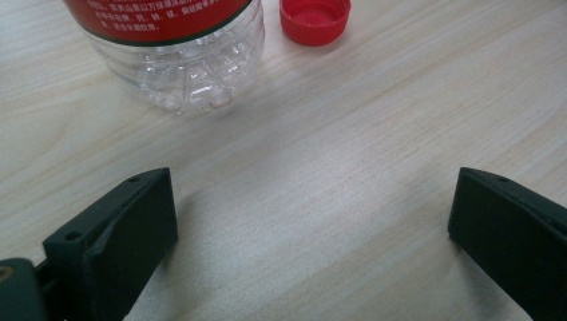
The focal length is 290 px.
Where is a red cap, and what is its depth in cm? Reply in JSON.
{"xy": [317, 16], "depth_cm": 14.5}
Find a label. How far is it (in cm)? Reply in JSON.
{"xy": [133, 23], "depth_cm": 7.8}
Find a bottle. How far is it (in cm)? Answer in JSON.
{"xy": [179, 46], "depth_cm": 8.7}
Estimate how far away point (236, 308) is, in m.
0.088
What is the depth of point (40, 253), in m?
0.095
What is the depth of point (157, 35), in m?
0.082
